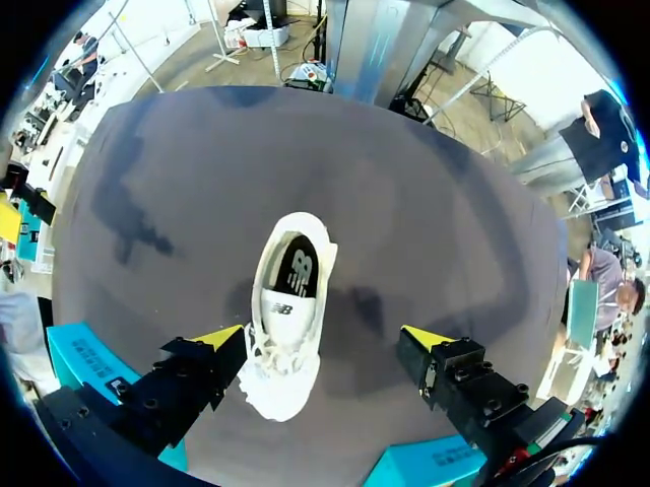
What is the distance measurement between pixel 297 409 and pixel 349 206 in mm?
306

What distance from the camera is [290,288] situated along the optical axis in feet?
0.870

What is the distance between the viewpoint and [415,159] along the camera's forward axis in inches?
13.42

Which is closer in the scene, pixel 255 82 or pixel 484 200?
pixel 484 200

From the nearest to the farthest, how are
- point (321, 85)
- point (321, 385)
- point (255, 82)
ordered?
1. point (321, 385)
2. point (321, 85)
3. point (255, 82)

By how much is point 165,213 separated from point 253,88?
1.007ft

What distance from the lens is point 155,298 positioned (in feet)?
0.920

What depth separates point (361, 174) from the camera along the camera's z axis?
0.329 m

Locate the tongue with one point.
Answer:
(287,304)

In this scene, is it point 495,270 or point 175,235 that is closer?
point 175,235

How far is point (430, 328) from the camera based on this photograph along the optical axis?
0.306 metres

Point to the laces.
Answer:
(266, 356)

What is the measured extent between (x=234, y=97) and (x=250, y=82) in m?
1.290

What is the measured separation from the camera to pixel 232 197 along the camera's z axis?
311mm

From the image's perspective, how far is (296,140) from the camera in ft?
1.082

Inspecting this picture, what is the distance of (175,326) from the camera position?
0.913 feet

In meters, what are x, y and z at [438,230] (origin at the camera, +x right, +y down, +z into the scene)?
(0.194, -0.030, 0.327)

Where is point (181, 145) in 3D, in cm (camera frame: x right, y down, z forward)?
(-27.8, -20.1, 31.7)

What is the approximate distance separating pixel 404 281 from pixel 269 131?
1.110 feet
